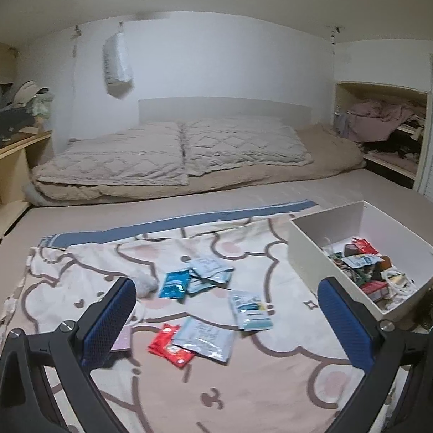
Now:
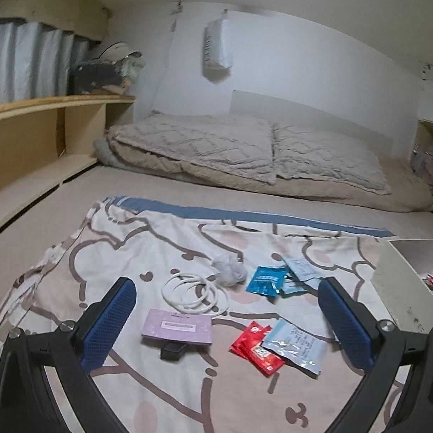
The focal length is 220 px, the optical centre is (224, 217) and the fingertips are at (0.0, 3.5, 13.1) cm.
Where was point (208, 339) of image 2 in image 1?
[127, 345]
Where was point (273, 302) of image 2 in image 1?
[183, 302]
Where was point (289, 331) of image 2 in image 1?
[194, 327]
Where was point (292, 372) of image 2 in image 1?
[202, 362]
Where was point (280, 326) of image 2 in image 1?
[187, 324]
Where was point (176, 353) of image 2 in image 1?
[106, 361]
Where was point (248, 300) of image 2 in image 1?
[161, 305]
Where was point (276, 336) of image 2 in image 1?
[183, 333]
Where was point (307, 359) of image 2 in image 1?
[213, 349]
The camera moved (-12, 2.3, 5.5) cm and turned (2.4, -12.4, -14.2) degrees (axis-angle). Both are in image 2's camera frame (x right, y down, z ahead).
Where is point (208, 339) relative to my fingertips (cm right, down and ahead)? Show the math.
Match in image 1: (127, 345)
Lens distortion: too large to triangulate
Depth ≈ 25.4 cm
Right of the camera ≈ -2.0 cm
Down from the camera ≈ 15.8 cm
Offset = (right, down, depth) - fingertips = (-2.0, 15.8, 25.4) - (0.0, 3.5, 13.1) = (-2.0, 12.3, 12.3) cm
Is that point where the fingertips would close? no
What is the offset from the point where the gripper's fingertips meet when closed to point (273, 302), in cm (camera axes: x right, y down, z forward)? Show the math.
Match in image 1: (183, 302)
Lens distortion: too large to triangulate
Depth ≈ 35.4 cm
Right of the camera ≈ 8.6 cm
Down from the camera ≈ 14.6 cm
Offset = (right, down, depth) - fingertips = (8.6, 14.6, 35.4) - (0.0, 3.5, 13.1) = (8.6, 11.1, 22.3) cm
Is that point where the fingertips would close? no
